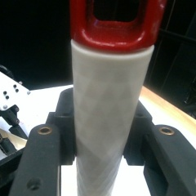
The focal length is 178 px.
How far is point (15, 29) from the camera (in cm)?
105.5
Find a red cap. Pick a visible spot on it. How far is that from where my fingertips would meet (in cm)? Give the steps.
Where the fingertips would meet: at (95, 108), depth ~ 11.2 cm
Red cap: at (117, 24), depth ~ 5.6 cm
Forward = object depth - fingertip depth = 5.6 - 11.2 = -5.6 cm
Right of the fingertips ~ 0.3 cm
Down from the fingertips ~ -3.0 cm
Straight-line distance = sqrt(forward**2 + right**2 + down**2) = sqrt((-5.6)**2 + 0.3**2 + (-3.0)**2) = 6.4 cm
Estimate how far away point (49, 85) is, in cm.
133.1
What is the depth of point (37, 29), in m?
1.102
